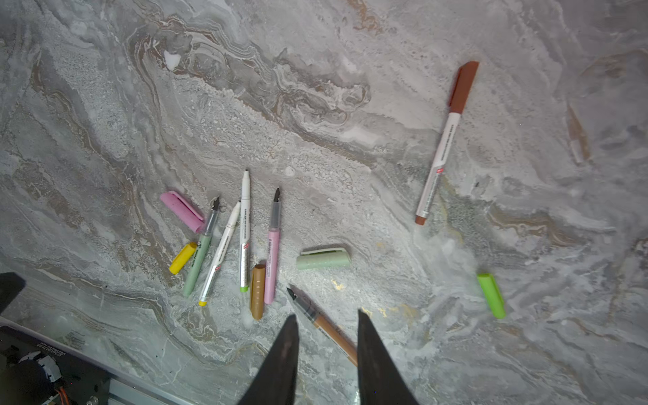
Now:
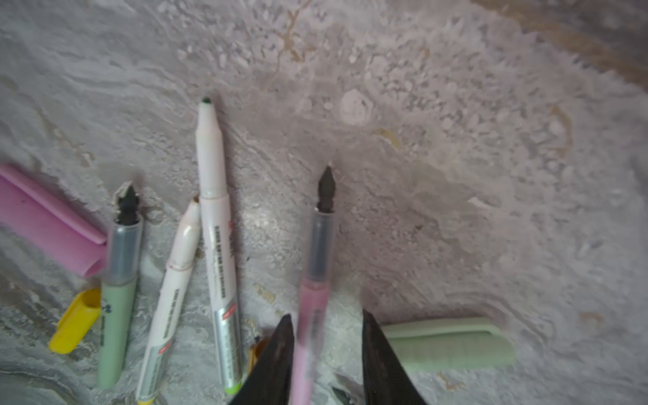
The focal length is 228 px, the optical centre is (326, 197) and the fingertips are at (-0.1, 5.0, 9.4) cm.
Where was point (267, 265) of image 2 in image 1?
[262, 228]
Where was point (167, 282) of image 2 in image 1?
[225, 233]
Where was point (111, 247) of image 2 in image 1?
[207, 219]
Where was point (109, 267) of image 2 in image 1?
[204, 228]
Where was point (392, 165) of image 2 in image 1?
[302, 188]
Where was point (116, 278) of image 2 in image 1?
[205, 232]
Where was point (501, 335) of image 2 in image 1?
[345, 251]
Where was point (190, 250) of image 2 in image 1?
[235, 220]
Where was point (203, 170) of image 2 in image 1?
[243, 190]
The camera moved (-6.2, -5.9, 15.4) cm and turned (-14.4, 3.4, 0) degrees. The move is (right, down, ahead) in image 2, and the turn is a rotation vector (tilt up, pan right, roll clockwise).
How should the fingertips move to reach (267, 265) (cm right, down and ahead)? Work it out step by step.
Match in image 1: (262, 228)
Lens distortion: small
With the camera's turn undone = (262, 228) rotated by (14.4, -3.4, 0) degrees = (247, 170)
Disparity in y = 170 - 265 = -95 px
Pixels from centre = 170 - 197 = -27 px
Depth = (focal length * move down - pixels from centre * move ahead) / disparity = (228 * (-5.9) - (-27) * 15.4) / (-95) = (-1345.2 - (-415.8)) / (-95) = -929.4 / (-95) = 9.8 cm
Right of the camera = (x - centre x) * depth / focal length = (267 - 326) * 9.8 / 228 = -2.5 cm
Down from the camera = (y - centre y) * depth / focal length = (265 - 197) * 9.8 / 228 = 2.9 cm
From the fingertips = (right, down, depth) - fingertips = (-2.5, 2.9, 9.8) - (-0.1, 5.0, 9.4) = (-2.4, -2.1, 0.4) cm
Would closing now pinch that exact spot? no
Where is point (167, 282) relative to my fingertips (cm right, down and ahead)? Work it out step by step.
Match in image 1: (225, 233)
Lens distortion: small
With the camera's turn undone = (225, 233) rotated by (14.4, -3.4, 0) degrees = (209, 176)
Disparity in y = 176 - 282 = -106 px
Pixels from centre = 176 - 197 = -21 px
Depth = (focal length * move down - pixels from centre * move ahead) / disparity = (228 * (-5.9) - (-21) * 15.4) / (-106) = (-1345.2 - (-323.4)) / (-106) = -1021.8 / (-106) = 9.6 cm
Right of the camera: about -6.7 cm
Down from the camera: about 3.4 cm
From the fingertips = (right, down, depth) - fingertips = (-6.7, 3.4, 9.6) - (-0.1, 5.0, 9.4) = (-6.6, -1.6, 0.2) cm
Would closing now pinch that exact spot? no
